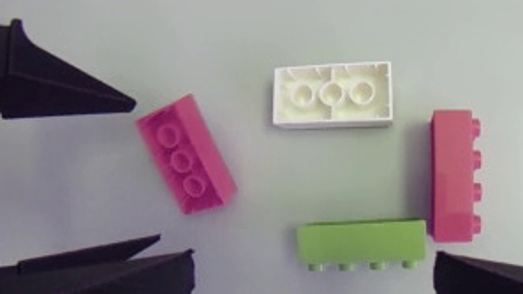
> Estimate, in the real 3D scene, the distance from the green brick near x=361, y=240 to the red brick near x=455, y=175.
About 0.054 m
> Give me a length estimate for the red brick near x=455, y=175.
About 0.063 m
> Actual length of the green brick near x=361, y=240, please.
About 0.063 m
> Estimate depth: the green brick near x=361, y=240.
About 0.188 m
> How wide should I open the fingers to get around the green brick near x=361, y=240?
About 0.021 m
